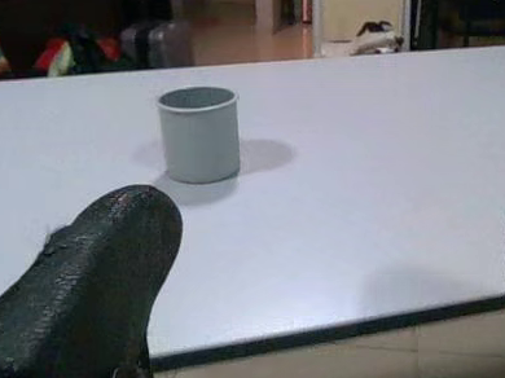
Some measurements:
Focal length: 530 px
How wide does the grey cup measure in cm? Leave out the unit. 7
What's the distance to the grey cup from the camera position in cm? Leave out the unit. 46
